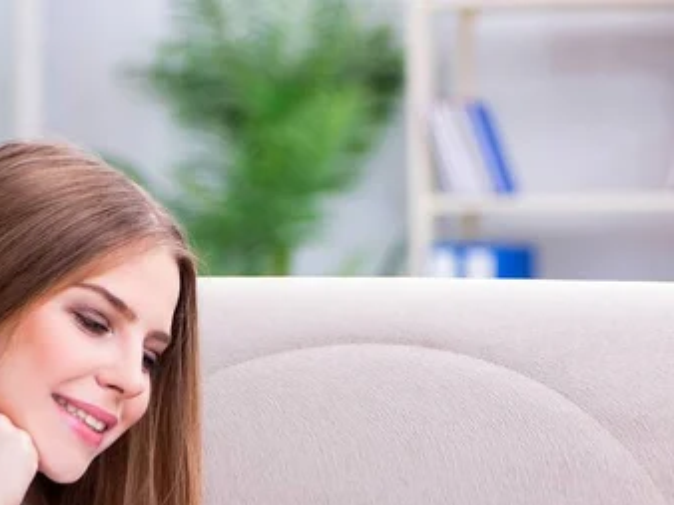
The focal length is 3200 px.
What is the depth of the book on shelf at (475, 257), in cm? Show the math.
Endpoints: (429, 258), (536, 260)
True span ≈ 29.8 cm
Apparent span = √((536 − 429)² + (260 − 258)²) = 107 px
Depth = focal length × true span ÷ apparent span = 3200 × 29.8 ÷ 107 = 891.2 cm
